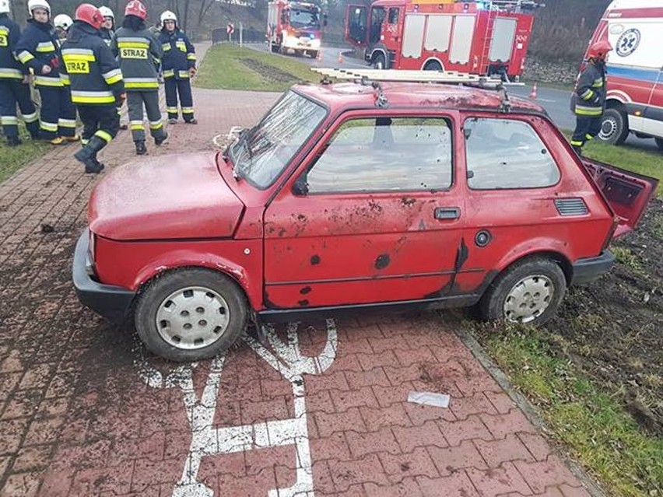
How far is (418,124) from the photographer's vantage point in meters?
3.40

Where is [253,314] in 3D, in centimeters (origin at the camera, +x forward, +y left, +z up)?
(336, 52, -44)

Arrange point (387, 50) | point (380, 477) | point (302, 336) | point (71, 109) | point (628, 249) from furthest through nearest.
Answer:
1. point (387, 50)
2. point (71, 109)
3. point (628, 249)
4. point (302, 336)
5. point (380, 477)

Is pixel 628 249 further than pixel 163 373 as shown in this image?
Yes

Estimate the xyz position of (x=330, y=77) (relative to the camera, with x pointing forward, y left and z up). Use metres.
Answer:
(4.60, 0.01, 1.56)

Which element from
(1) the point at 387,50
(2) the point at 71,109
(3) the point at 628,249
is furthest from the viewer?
(1) the point at 387,50

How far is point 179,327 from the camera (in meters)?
3.21

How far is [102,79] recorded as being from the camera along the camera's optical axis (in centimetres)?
645

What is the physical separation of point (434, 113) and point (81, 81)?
5043 mm

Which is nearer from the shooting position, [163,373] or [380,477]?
[380,477]

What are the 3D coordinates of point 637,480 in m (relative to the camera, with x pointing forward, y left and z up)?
(2.72, -1.65, -1.25)

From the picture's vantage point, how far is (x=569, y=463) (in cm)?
276

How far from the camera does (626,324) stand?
420 cm

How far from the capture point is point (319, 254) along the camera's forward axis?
3250 millimetres

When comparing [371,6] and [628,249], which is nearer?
[628,249]

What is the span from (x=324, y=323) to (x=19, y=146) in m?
6.86

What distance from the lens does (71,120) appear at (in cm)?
846

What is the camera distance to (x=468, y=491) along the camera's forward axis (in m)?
2.57

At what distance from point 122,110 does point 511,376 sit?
34.9 feet

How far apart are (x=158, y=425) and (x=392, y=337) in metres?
1.73

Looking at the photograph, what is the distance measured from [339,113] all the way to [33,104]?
7.31 meters

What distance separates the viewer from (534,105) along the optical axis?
3.79 m

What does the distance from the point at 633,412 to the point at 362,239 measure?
2.07m
